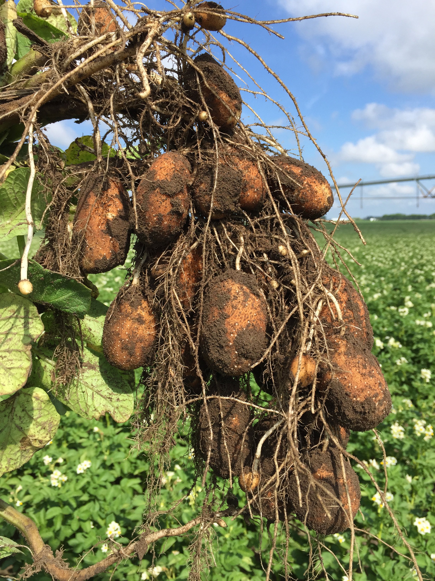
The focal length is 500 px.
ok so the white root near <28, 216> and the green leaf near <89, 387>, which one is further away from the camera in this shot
the green leaf
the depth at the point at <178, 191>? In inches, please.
15 inches
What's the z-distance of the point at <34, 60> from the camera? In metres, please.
0.40 metres
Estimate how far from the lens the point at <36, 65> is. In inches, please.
16 inches
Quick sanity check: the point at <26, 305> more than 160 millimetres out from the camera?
yep
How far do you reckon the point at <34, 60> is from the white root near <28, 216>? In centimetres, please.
15 centimetres
